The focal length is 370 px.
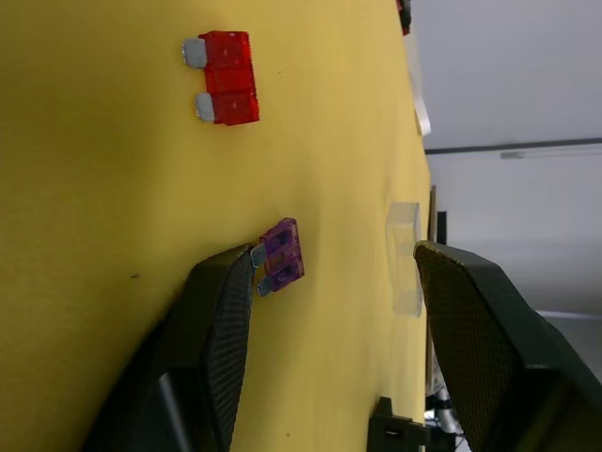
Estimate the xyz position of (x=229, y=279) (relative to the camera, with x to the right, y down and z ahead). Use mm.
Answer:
(-14, 10, 70)

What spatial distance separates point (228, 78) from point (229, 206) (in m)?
0.031

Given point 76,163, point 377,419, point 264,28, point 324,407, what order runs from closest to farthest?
point 76,163 < point 264,28 < point 324,407 < point 377,419

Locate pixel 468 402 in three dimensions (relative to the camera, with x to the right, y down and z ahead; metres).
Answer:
(0.031, 0.033, 0.068)

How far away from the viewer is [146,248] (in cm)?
6.9

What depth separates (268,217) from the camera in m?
0.112

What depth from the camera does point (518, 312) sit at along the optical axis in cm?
6.1

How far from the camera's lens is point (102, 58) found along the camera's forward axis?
0.205 feet

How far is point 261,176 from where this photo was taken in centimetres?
10.9

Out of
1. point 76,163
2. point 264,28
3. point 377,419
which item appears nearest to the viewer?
point 76,163

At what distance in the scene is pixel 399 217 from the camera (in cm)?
28.4

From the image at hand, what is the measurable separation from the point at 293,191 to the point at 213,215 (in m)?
0.042

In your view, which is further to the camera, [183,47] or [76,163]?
[183,47]

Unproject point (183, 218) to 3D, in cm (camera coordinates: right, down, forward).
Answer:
(-2.5, -0.1, 7.9)

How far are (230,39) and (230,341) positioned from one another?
6.3 cm

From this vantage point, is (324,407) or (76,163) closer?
(76,163)

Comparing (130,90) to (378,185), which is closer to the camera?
(130,90)

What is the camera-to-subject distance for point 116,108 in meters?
0.065

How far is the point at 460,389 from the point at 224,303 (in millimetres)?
49

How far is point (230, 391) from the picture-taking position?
69 millimetres

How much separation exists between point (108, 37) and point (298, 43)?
0.083m

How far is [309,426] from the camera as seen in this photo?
13.0cm

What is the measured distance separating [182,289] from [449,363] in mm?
57
